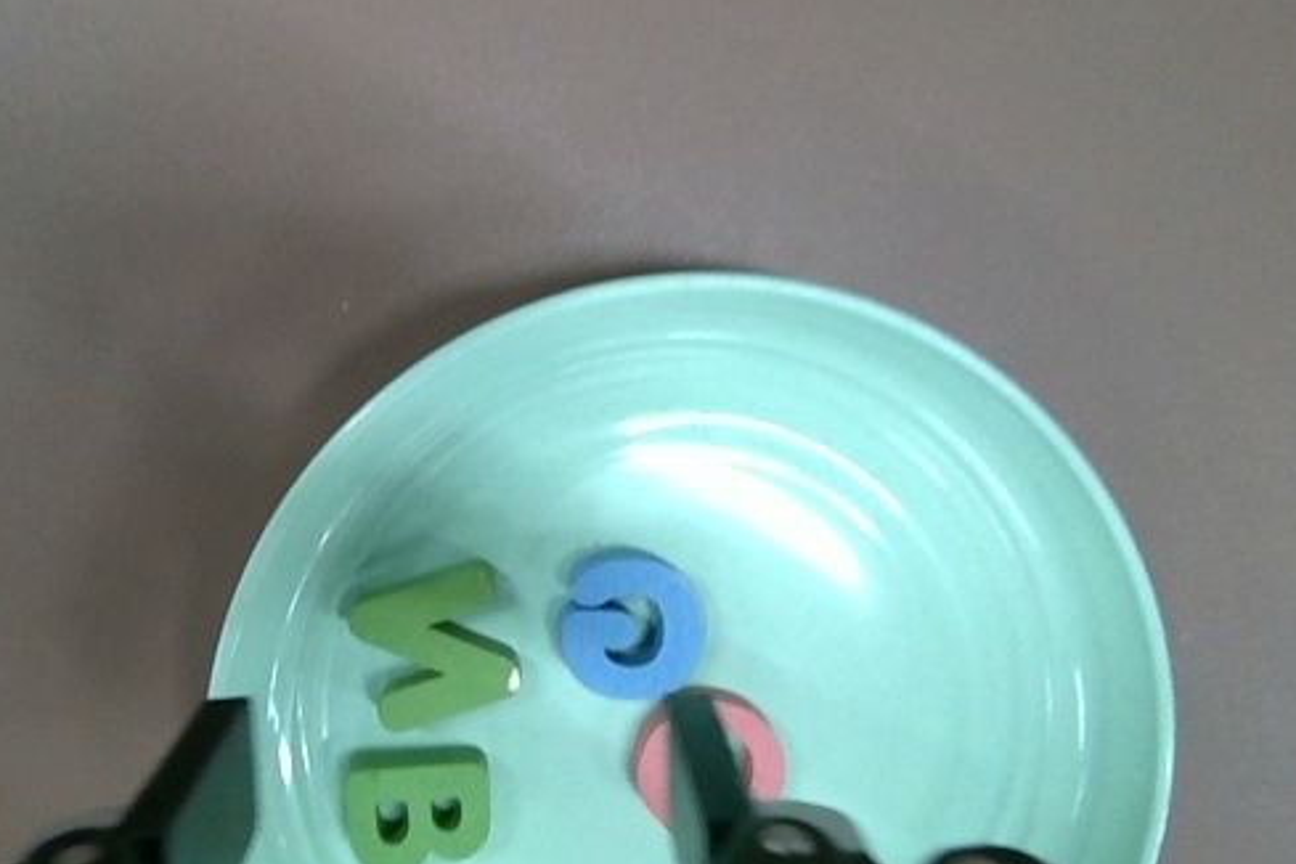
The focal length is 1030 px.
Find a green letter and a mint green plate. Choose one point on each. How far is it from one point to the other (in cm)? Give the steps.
Green letter: at (470, 671), depth ≈ 21.6 cm
Mint green plate: at (910, 560), depth ≈ 21.9 cm
Difference in the image plane ≈ 9.7 cm
Depth difference = 21.9 - 21.6 = 0.3 cm
Distance = √(difference in the image plane² + depth difference²) = √(9.7² + 0.3²) = 9.7 cm
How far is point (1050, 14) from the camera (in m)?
0.220
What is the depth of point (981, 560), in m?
0.216
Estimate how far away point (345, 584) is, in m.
0.212
